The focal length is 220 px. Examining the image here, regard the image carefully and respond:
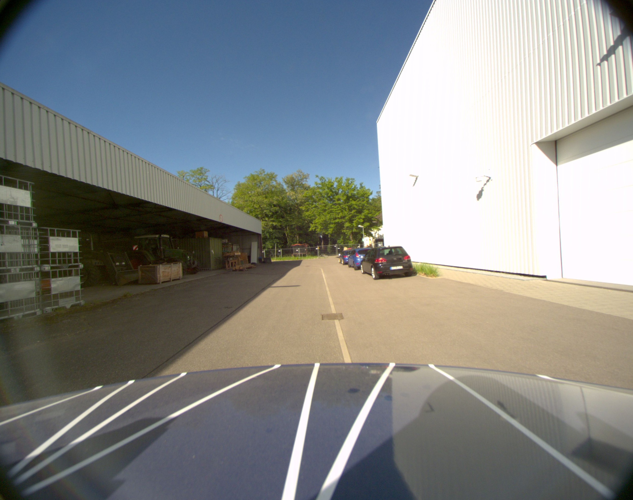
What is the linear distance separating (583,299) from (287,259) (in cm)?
3450

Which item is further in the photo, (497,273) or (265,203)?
(265,203)

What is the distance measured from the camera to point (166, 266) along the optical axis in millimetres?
11795

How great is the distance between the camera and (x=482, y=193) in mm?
9337

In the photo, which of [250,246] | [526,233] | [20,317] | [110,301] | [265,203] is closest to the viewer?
[20,317]

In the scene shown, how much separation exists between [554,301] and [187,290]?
1249 cm

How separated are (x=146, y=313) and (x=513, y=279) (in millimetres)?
12106

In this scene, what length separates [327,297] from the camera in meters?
8.02

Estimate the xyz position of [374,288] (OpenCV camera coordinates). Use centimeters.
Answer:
(229, 143, 892)

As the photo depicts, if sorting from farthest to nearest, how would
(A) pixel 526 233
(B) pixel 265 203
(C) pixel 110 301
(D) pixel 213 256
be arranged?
(B) pixel 265 203, (D) pixel 213 256, (C) pixel 110 301, (A) pixel 526 233

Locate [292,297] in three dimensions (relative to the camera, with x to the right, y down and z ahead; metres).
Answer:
(-0.91, 1.62, 8.01)

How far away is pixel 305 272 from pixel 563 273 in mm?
12623

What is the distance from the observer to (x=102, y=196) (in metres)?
12.7

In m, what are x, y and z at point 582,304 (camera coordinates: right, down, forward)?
(5.89, 1.16, 4.94)

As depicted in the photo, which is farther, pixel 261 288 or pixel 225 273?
pixel 225 273

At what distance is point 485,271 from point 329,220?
3038 centimetres

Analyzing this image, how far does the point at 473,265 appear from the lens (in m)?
10.1

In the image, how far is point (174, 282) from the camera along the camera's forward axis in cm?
1284

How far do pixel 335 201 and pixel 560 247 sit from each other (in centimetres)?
3691

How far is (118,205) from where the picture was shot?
14.6 meters

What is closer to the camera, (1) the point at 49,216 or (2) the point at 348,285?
(2) the point at 348,285

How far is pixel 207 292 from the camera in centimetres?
945

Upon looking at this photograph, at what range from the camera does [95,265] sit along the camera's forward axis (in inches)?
460
